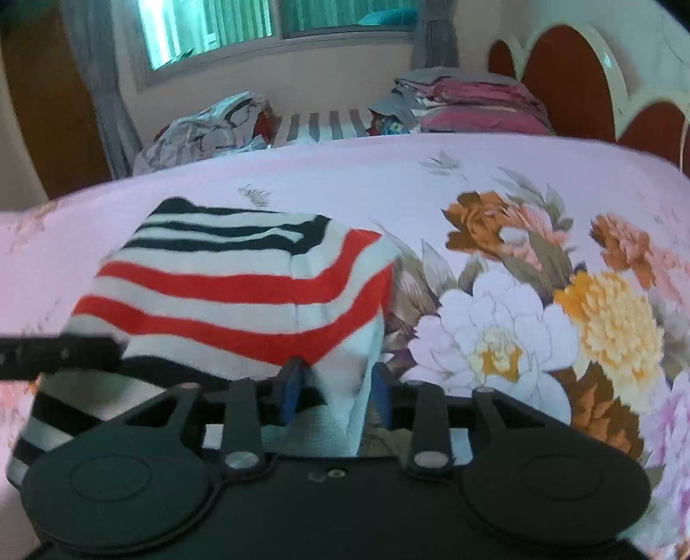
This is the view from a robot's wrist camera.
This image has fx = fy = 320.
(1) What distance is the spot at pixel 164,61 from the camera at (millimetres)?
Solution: Approximately 1312 millimetres.
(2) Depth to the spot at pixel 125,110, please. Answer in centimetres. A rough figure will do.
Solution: Approximately 136 centimetres.
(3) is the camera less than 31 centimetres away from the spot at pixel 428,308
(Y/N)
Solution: Y.
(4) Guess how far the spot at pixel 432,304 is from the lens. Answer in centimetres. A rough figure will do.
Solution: Approximately 22 centimetres.
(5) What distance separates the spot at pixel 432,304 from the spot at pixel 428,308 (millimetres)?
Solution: Approximately 5 millimetres.
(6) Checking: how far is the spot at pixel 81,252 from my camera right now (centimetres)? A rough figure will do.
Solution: Approximately 31 centimetres.
